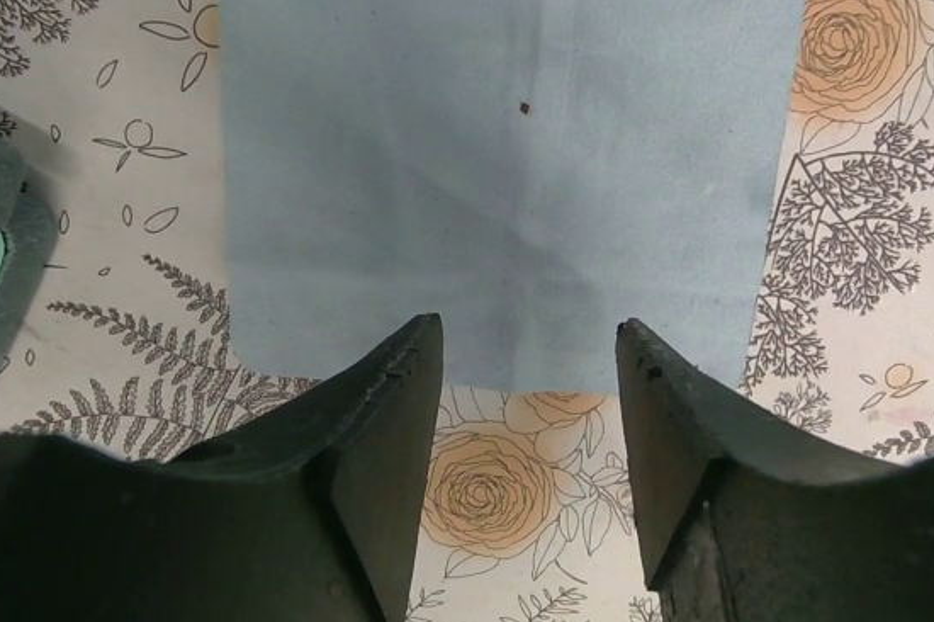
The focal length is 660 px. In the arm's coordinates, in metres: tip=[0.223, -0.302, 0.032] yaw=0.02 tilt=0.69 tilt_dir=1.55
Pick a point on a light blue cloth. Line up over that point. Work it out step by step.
Light blue cloth: pixel (394, 29)
Where the gripper would land: (524, 309)
Offset right in the image ~ -0.031 m
Offset up in the image ~ 0.068 m
Image right, in the arm's axes = (cos(yaw), sin(yaw)) = (cos(0.02), sin(0.02)) = (1.000, 0.020)
Image up, in the arm's axes = (-sin(yaw), cos(yaw)) = (-0.020, 1.000)
Move = offset right * image right + offset up * image up = -0.031 * (1.000, 0.020) + 0.068 * (-0.020, 1.000) = (-0.032, 0.067) m
Goal = tip + move = (0.223, -0.302) + (-0.032, 0.067) = (0.191, -0.235) m
Distance to move = sqrt((-0.032)**2 + 0.067**2) = 0.074 m
Lined up before the move (within 0.02 m)? 0.074 >= 0.02, so no
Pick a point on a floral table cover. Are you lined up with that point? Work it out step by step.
Floral table cover: pixel (916, 310)
Where the gripper would land: (524, 309)
Offset right in the image ~ 0.103 m
Offset up in the image ~ 0.000 m
Image right, in the arm's axes = (cos(yaw), sin(yaw)) = (cos(0.02), sin(0.02)) = (1.000, 0.020)
Image up, in the arm's axes = (-sin(yaw), cos(yaw)) = (-0.020, 1.000)
Move = offset right * image right + offset up * image up = 0.103 * (1.000, 0.020) + 0.000 * (-0.020, 1.000) = (0.103, 0.002) m
Goal = tip + move = (0.223, -0.302) + (0.103, 0.002) = (0.326, -0.300) m
Distance to move = sqrt(0.103**2 + 0.002**2) = 0.103 m
Lined up (within 0.02 m)? 0.103 >= 0.02, so no
